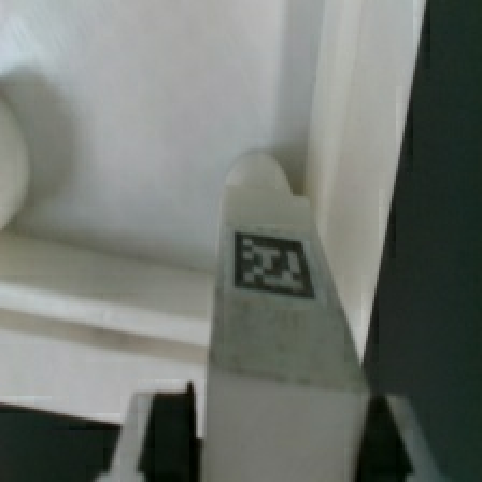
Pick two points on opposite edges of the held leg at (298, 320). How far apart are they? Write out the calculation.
True size ≈ 2.8 cm
Edges: (215, 316), (348, 323)
Apparent size = √((348 − 215)² + (323 − 316)²) = 133 px
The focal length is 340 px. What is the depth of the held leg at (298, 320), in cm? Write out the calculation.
Distance = focal length × true size ÷ apparent size = 340 × 2.8 ÷ 133 = 7.2 cm
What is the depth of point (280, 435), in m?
0.060
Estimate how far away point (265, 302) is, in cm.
7.7
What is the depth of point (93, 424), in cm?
17.2
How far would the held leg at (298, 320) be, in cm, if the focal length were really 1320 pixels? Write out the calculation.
Distance = focal length × true size ÷ apparent size = 1320 × 2.8 ÷ 133 = 27.8 cm
